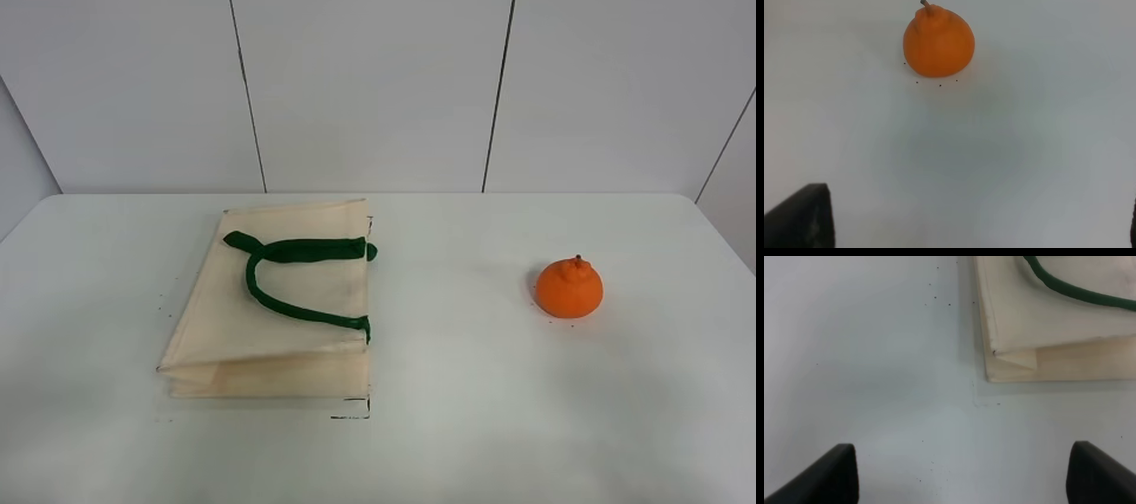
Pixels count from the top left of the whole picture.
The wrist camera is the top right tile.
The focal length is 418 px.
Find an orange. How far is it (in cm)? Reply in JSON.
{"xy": [939, 44], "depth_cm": 46.4}
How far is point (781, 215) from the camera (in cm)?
9.7
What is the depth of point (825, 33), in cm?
58.1
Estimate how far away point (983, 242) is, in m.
0.377
